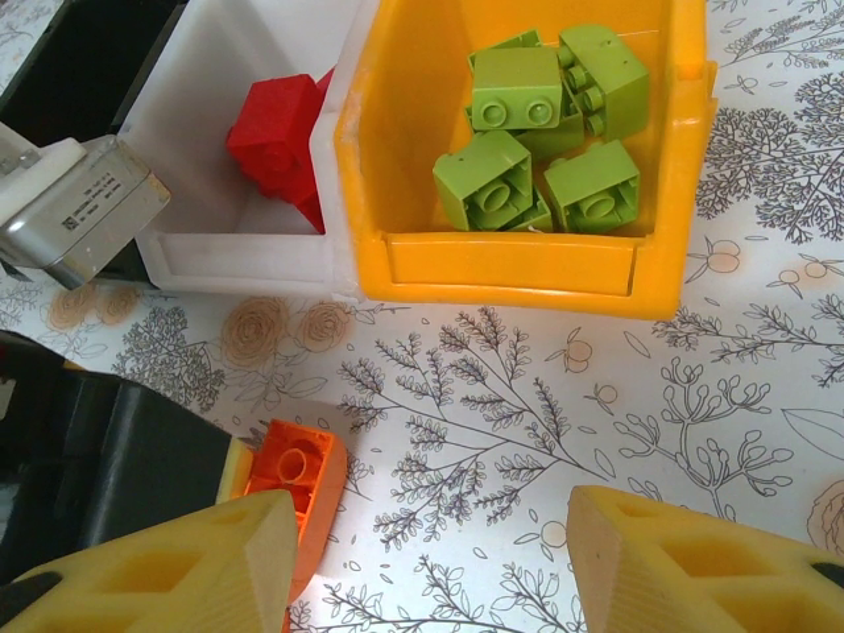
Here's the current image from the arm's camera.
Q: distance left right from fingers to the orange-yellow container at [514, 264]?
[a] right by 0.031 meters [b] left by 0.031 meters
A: a
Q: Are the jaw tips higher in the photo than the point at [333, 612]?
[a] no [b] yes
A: b
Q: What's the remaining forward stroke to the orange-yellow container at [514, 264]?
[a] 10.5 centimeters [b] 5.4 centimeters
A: a
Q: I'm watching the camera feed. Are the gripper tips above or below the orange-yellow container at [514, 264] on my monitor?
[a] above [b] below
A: b
